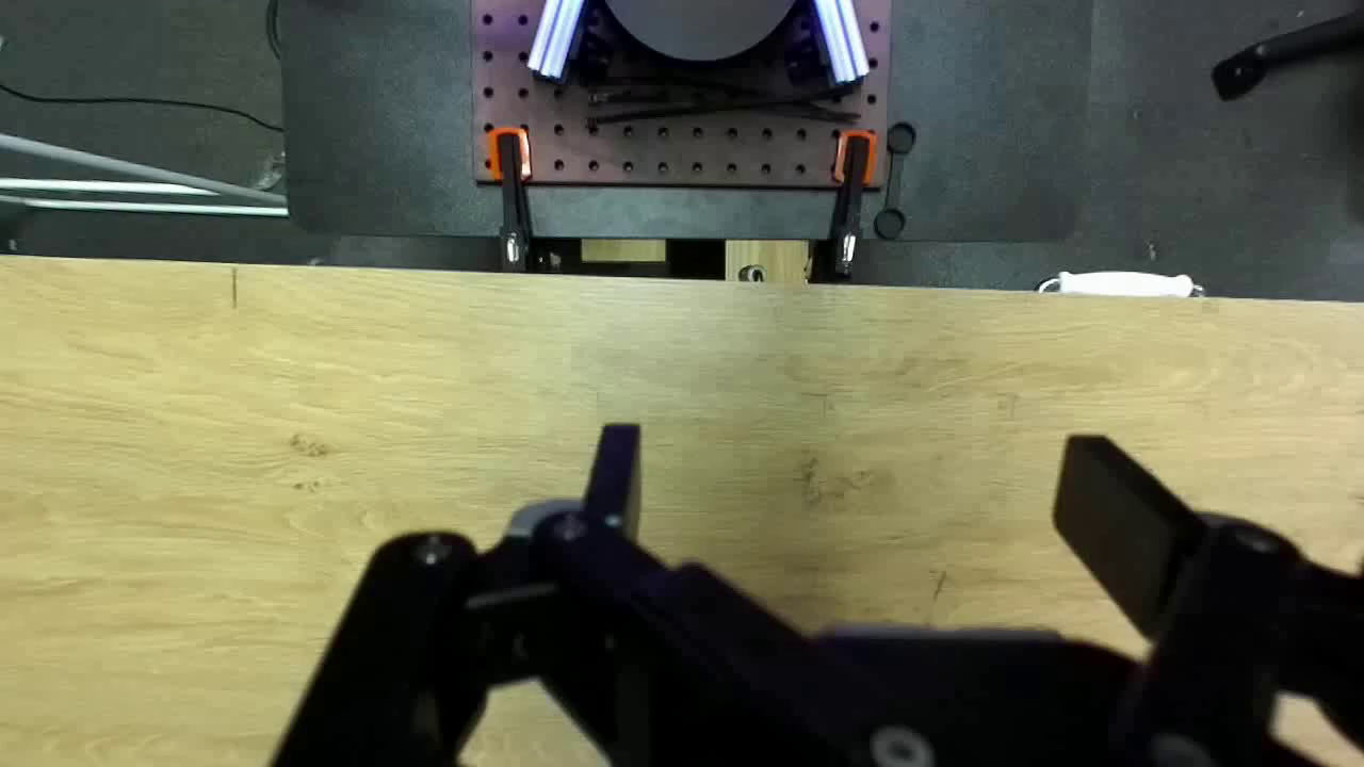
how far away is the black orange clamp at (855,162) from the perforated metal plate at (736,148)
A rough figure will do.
9 cm

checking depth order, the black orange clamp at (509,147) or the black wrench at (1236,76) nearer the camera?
The black orange clamp

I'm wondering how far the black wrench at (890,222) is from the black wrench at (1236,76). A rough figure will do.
119 cm

